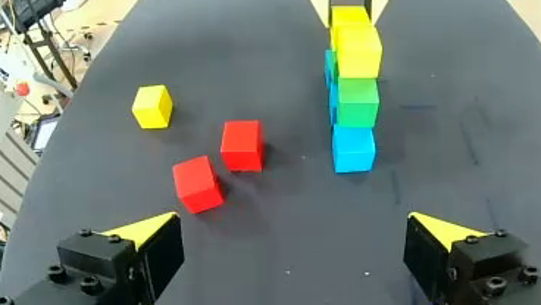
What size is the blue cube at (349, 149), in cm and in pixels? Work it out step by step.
Real size: about 3.3 cm
Endpoints: (332, 149), (375, 149)
Size in pixels = 375 - 332 = 43 px
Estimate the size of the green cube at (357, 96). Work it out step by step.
Real size: about 3.8 cm
Endpoints: (357, 78), (357, 127)
Size in pixels = 127 - 78 = 49 px
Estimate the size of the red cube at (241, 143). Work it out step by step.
Real size: about 4.0 cm
Endpoints: (241, 121), (241, 170)
Size in pixels = 170 - 121 = 49 px
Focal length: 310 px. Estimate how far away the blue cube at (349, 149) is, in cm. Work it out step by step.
Distance from the camera = focal length * real size / size in pixels = 310 * 3.3 / 43 = 23.8 cm
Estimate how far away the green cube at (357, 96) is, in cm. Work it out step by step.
Distance from the camera = focal length * real size / size in pixels = 310 * 3.8 / 49 = 24.0 cm
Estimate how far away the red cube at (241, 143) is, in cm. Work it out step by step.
Distance from the camera = focal length * real size / size in pixels = 310 * 4.0 / 49 = 25.3 cm
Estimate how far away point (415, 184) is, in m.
0.243
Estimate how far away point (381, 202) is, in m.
0.235
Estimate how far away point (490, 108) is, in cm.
29.6
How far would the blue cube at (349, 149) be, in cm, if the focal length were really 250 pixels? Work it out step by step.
Distance from the camera = focal length * real size / size in pixels = 250 * 3.3 / 43 = 19.2 cm
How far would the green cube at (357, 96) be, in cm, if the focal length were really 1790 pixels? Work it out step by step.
Distance from the camera = focal length * real size / size in pixels = 1790 * 3.8 / 49 = 138.8 cm
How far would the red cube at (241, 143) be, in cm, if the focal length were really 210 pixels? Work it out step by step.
Distance from the camera = focal length * real size / size in pixels = 210 * 4.0 / 49 = 17.1 cm
